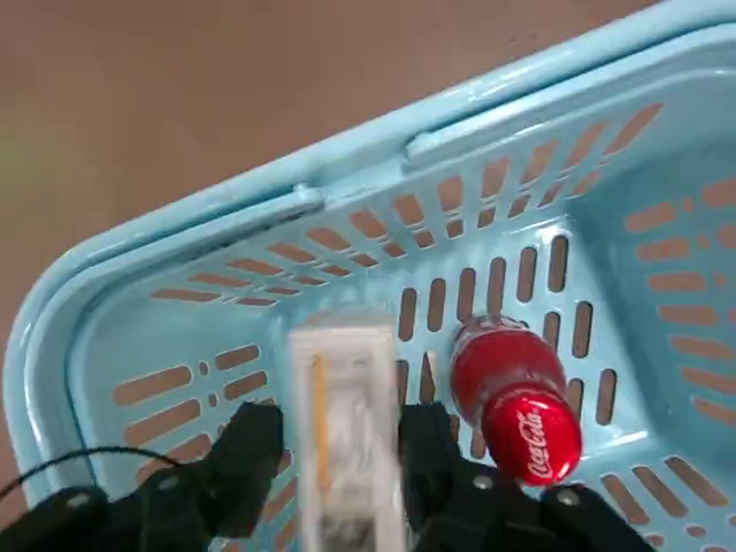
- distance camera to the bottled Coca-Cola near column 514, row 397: 13.3 centimeters
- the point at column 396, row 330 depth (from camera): 32.4 centimeters
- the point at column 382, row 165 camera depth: 15.3 centimeters
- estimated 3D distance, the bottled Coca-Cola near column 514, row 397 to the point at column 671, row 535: 15.7 centimeters
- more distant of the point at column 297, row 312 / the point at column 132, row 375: The point at column 297, row 312
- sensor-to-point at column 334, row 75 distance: 33.6 centimeters
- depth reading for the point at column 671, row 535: 21.4 centimeters
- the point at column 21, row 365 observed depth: 16.7 centimeters
